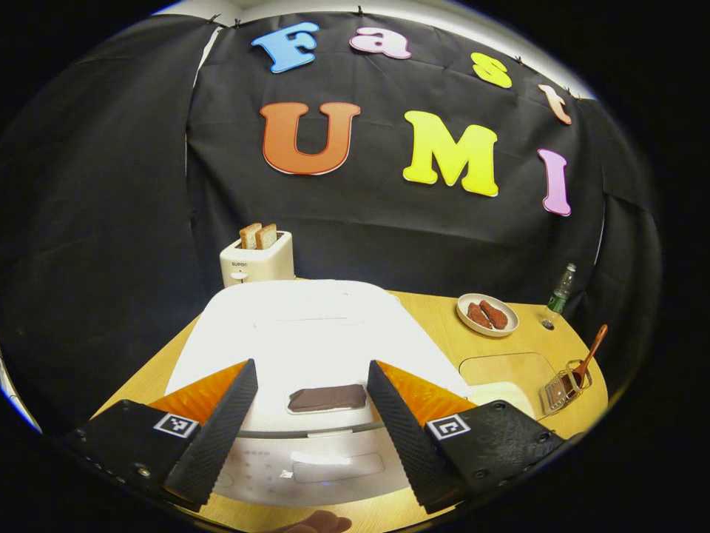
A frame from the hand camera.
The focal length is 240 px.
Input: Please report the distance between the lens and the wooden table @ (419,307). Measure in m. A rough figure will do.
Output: 0.62 meters.
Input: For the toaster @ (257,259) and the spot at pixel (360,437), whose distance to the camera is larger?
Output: The toaster @ (257,259).
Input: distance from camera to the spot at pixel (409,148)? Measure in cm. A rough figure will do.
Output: 64 centimeters.
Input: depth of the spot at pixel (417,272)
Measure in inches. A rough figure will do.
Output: 31 inches.
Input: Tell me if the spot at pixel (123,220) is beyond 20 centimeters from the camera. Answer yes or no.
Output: Yes.
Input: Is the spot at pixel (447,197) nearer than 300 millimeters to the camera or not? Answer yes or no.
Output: No.
